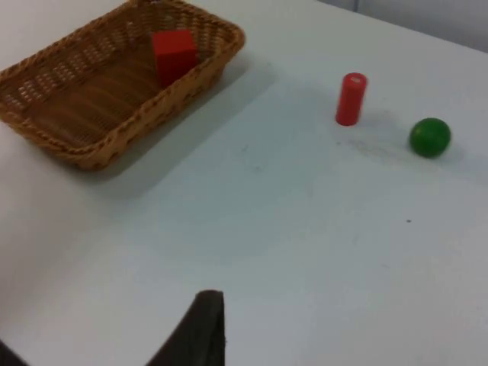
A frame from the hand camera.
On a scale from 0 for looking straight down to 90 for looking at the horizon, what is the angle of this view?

Approximately 42 deg.

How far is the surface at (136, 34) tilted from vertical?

Approximately 16 deg.

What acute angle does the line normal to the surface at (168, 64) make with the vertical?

Approximately 87 deg.

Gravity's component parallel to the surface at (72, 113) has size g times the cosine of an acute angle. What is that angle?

Approximately 90 deg.

